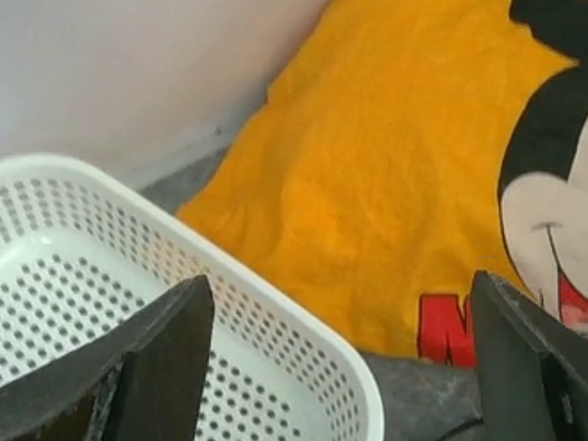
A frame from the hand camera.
camera-to-spot at pixel (574, 257) distance:
20.5 inches
the spot at pixel (27, 59) depth:
18.8 inches
the spot at pixel (156, 90) observed depth:
23.1 inches
lens-to-spot at pixel (142, 4) distance:
19.8 inches
lens-to-spot at pixel (453, 299) distance:
21.2 inches
